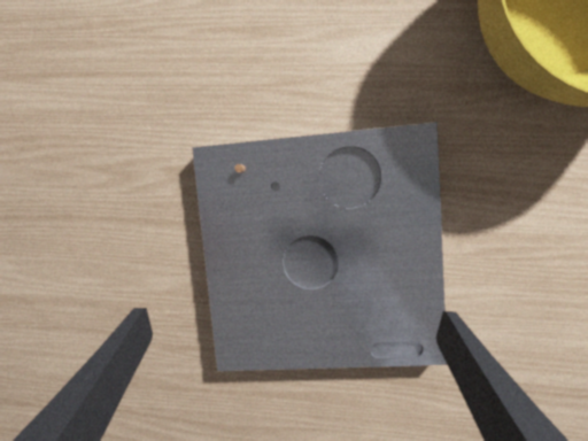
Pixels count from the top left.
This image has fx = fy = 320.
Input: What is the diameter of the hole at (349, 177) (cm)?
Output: 4
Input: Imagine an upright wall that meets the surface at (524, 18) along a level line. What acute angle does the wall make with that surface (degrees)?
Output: 90
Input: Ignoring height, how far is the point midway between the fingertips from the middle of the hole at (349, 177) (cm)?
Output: 6
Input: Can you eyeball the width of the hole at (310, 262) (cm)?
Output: 4
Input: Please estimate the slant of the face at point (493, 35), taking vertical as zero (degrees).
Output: 11
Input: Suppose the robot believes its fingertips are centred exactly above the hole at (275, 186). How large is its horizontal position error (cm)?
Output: 5
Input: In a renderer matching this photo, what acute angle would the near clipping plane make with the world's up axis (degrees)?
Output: 82
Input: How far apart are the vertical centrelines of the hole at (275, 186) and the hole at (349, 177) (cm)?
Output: 5
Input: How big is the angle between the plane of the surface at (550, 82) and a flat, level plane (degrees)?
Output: 88
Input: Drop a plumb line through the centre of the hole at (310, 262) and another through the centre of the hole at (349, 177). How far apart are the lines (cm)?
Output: 7
